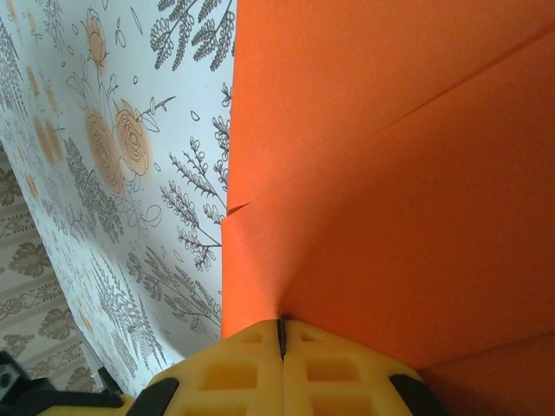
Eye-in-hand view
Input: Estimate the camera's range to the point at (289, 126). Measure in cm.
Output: 6.9 cm
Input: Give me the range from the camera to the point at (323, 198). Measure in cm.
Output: 7.0 cm
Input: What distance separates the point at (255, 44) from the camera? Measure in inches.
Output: 2.7 in
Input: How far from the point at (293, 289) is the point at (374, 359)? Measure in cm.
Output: 2.5 cm
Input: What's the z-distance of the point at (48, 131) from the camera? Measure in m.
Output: 0.240 m
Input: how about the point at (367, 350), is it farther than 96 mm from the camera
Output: no
